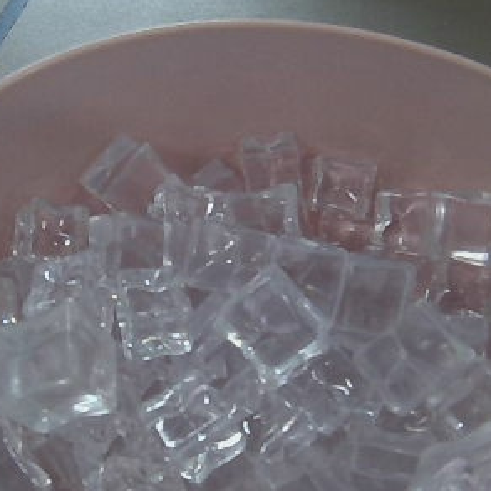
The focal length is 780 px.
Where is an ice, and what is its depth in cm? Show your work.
Location: (57, 362)
Edges: (33, 316), (68, 420)
Size in pixels = sqrt((68 - 33)**2 + (420 - 316)**2) = 110 px
Physical size ~ 2.7 cm
Distance = focal length * physical size / size in pixels = 780 * 2.7 / 110 = 19.1 cm
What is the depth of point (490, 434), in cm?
18.7
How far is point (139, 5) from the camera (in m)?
0.430
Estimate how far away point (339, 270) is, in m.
0.224
